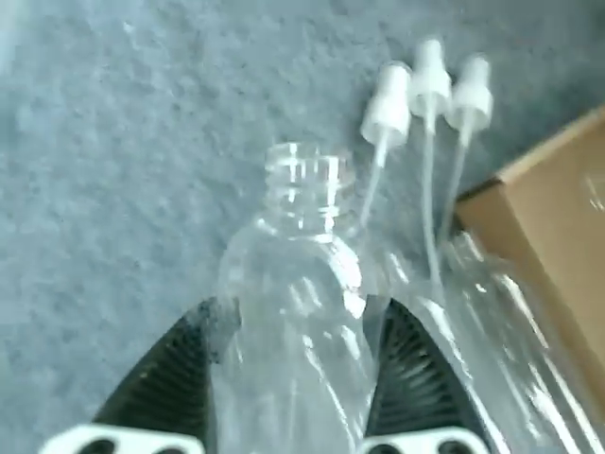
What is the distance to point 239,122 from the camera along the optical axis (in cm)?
21.6

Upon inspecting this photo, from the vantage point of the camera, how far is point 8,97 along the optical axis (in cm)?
19.0

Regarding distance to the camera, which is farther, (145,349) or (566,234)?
(566,234)

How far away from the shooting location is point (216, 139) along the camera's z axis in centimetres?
21.1

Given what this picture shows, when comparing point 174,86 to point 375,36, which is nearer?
point 174,86

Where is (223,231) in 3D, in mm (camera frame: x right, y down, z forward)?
(-42, 2, 200)

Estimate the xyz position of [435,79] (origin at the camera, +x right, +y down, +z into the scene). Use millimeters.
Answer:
(66, -79, 229)

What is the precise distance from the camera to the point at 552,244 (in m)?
0.247

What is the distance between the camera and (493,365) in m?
0.219

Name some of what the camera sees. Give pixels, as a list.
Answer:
- held bottle (301, 255)

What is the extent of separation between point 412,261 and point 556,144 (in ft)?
0.299

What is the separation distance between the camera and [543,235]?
24.7cm

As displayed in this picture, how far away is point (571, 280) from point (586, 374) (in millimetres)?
59

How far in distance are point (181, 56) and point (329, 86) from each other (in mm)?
78

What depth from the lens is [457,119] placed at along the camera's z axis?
0.242 metres

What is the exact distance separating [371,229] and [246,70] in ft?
0.348

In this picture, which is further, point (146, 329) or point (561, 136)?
point (561, 136)

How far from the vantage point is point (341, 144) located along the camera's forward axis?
0.228 m
